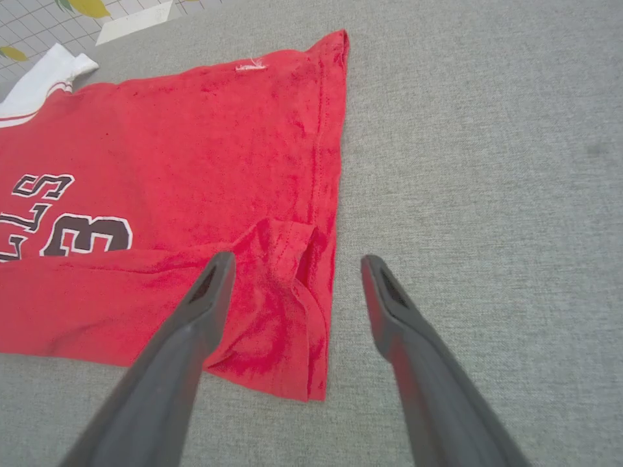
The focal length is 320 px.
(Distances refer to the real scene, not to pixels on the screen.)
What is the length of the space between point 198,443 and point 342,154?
0.186m

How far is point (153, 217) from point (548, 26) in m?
0.287

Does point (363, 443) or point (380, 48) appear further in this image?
point (380, 48)

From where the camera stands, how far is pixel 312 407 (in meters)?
0.162

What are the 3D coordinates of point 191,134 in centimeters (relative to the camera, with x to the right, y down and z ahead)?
(-9.1, -7.5, 23.5)

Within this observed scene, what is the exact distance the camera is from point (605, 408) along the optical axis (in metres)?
0.139

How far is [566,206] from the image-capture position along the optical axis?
16.6cm

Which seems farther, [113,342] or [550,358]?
[113,342]

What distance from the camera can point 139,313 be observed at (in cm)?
19.0

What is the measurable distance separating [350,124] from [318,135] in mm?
22

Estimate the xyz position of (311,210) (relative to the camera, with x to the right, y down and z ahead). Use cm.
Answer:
(0.0, -1.4, 18.8)

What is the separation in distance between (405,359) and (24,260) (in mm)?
283

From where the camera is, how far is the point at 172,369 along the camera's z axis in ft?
0.209

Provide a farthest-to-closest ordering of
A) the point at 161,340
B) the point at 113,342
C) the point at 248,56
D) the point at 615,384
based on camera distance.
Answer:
the point at 248,56, the point at 113,342, the point at 615,384, the point at 161,340

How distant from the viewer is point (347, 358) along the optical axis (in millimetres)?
164

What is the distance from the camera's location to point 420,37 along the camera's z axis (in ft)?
0.748

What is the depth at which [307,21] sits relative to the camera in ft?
0.874

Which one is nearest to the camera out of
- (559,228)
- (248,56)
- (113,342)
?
(559,228)

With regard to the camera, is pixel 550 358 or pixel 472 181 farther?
pixel 472 181

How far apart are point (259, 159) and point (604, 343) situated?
201 millimetres

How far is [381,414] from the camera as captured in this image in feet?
0.509

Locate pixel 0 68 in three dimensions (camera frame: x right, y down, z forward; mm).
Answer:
(-996, -532, 911)

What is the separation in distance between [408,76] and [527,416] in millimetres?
199
